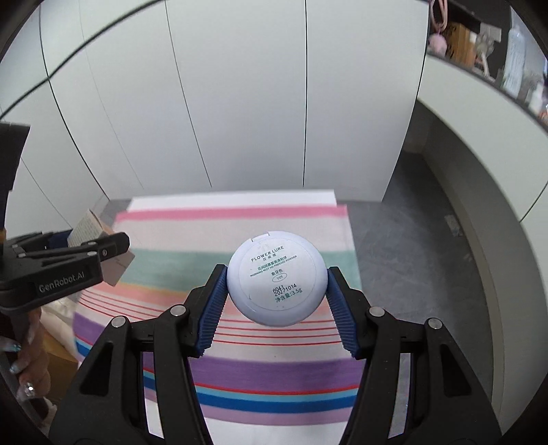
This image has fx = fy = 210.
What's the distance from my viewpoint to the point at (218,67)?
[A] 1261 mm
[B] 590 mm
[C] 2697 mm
[B] 590 mm
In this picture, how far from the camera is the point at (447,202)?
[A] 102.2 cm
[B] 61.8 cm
[A] 102.2 cm
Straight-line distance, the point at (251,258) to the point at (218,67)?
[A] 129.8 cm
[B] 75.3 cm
[B] 75.3 cm
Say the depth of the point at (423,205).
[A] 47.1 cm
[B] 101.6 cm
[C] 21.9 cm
[B] 101.6 cm
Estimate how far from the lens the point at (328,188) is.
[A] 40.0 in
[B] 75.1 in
[A] 40.0 in
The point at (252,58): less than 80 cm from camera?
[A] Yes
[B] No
[A] Yes
